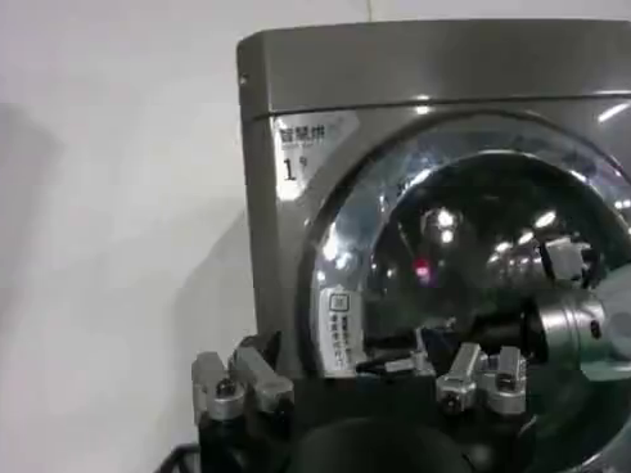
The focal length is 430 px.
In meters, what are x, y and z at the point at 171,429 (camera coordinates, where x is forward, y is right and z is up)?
(1.279, -0.430, -0.580)

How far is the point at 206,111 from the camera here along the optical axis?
143.5 centimetres

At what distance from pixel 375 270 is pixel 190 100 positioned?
109.8cm

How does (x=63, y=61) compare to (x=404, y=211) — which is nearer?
(x=404, y=211)

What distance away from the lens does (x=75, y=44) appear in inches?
56.12

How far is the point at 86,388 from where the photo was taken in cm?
128.0

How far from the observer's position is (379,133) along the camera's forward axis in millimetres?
620

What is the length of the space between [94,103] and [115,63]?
0.151 metres

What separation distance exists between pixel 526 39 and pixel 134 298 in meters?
1.229

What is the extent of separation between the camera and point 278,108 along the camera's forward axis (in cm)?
61.9

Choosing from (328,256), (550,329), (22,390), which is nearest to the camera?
(550,329)

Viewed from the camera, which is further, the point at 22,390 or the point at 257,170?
the point at 22,390

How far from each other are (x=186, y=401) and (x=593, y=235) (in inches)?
45.99

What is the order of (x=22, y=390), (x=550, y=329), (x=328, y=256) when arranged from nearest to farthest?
(x=550, y=329) → (x=328, y=256) → (x=22, y=390)

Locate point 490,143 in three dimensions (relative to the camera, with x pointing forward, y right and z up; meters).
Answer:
(0.622, 0.261, 0.139)

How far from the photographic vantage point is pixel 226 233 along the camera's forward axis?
138.6 cm

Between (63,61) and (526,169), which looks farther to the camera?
(63,61)

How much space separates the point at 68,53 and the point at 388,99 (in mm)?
1270

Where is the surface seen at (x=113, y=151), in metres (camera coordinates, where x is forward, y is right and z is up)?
(1.391, -0.645, 0.274)

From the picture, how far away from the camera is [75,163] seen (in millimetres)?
1375

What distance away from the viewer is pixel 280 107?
2.031 ft

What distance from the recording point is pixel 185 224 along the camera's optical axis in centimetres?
137.8

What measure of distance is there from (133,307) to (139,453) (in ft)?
1.399
